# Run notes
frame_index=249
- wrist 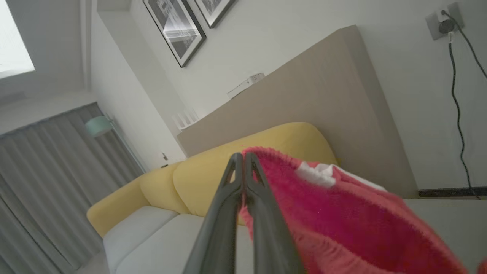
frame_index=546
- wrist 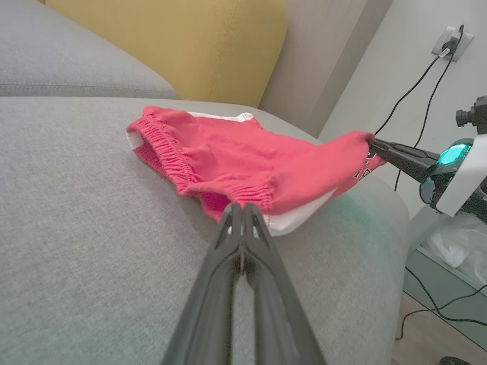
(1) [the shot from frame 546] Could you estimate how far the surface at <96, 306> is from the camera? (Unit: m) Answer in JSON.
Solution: {"value_m": 0.13}
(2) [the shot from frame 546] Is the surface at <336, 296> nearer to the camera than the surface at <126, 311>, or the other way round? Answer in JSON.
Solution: {"value": "surface at <126, 311>"}
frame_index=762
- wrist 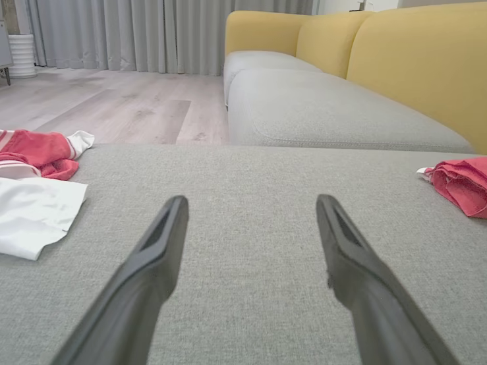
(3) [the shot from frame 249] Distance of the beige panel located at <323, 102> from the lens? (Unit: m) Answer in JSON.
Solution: {"value_m": 0.72}
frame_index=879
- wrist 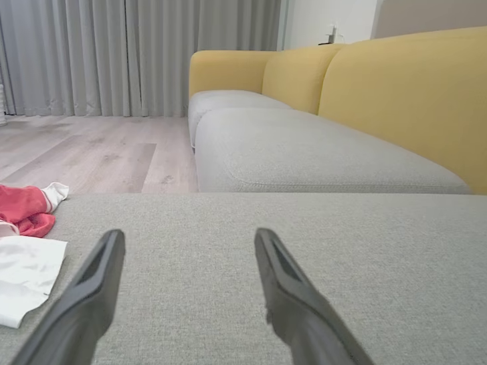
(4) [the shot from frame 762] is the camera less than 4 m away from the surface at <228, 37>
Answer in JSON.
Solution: {"value": true}
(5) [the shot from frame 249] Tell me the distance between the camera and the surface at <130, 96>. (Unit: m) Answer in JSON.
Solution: {"value_m": 1.92}
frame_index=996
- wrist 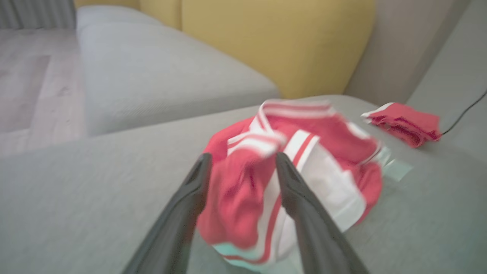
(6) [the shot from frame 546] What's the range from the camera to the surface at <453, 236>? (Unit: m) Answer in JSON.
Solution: {"value_m": 0.77}
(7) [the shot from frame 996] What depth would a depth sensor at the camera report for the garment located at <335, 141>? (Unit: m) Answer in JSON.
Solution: {"value_m": 0.19}
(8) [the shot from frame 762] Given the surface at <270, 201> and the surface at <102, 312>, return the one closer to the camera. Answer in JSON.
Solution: {"value": "surface at <102, 312>"}
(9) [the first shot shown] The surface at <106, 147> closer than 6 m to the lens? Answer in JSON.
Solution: {"value": true}
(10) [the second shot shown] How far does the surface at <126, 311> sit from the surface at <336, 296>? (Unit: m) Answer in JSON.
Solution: {"value_m": 0.18}
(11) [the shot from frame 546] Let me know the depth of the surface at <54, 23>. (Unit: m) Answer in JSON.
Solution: {"value_m": 0.71}
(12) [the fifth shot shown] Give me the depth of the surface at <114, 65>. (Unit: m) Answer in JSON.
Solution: {"value_m": 0.54}
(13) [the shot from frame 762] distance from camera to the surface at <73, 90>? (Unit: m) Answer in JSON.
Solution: {"value_m": 2.51}
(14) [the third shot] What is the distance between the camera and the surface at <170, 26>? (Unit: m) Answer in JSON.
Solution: {"value_m": 3.46}
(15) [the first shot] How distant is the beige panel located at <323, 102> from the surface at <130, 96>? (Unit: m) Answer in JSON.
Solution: {"value_m": 1.95}
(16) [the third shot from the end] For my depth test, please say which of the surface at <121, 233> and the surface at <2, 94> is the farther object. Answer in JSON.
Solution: {"value": "surface at <2, 94>"}
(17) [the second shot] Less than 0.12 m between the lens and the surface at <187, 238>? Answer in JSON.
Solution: {"value": false}
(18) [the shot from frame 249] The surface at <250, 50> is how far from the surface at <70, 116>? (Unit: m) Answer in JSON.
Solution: {"value_m": 3.19}
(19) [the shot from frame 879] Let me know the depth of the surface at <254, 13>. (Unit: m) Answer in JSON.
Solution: {"value_m": 3.59}
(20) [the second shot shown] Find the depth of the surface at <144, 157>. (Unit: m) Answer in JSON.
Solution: {"value_m": 0.24}
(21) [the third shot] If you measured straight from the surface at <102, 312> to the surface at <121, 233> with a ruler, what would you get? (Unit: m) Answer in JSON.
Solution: {"value_m": 0.24}
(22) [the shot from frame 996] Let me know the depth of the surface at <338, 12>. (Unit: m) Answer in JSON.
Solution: {"value_m": 0.54}
